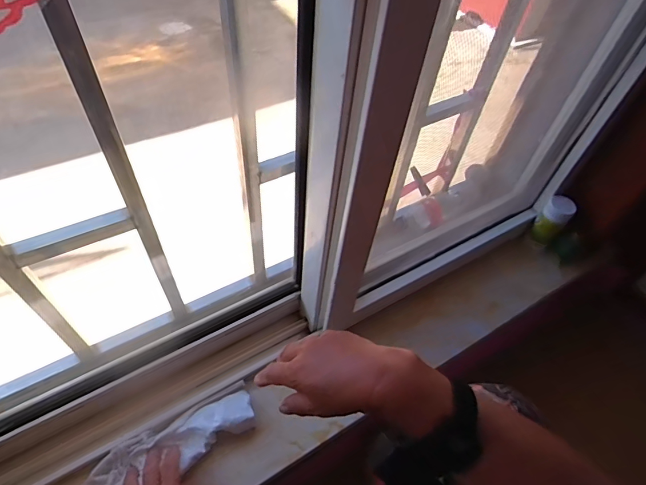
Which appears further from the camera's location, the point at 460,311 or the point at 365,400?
the point at 460,311

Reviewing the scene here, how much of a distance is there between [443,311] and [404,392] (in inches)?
19.54

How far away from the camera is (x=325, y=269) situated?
1.835 feet

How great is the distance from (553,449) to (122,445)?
53.6cm

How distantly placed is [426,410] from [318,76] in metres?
0.302

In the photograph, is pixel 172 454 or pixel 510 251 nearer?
pixel 172 454

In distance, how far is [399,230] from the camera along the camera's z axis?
90.8 centimetres

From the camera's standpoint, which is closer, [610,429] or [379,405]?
[379,405]

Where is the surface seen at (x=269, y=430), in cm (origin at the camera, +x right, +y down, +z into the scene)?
(-8.0, 28.0, 61.4)

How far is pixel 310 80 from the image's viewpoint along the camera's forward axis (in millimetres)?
395

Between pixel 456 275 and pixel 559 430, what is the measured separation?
0.658 m

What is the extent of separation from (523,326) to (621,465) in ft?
1.328

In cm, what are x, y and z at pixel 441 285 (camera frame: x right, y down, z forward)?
(23.3, 8.4, 81.5)

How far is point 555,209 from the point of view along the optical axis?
82.1 cm

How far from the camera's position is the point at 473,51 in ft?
2.365

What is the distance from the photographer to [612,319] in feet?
3.108

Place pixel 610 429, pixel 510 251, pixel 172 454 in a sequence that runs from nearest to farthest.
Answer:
pixel 172 454 → pixel 510 251 → pixel 610 429

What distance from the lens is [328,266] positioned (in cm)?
54.8

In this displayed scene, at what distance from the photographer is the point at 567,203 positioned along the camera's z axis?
82.1 cm

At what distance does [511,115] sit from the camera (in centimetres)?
87.6

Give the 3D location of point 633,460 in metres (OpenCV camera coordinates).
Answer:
(0.773, 0.541, 1.026)

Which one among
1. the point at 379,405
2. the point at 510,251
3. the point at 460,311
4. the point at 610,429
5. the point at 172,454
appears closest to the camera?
the point at 379,405

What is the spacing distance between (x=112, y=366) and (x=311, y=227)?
0.406m
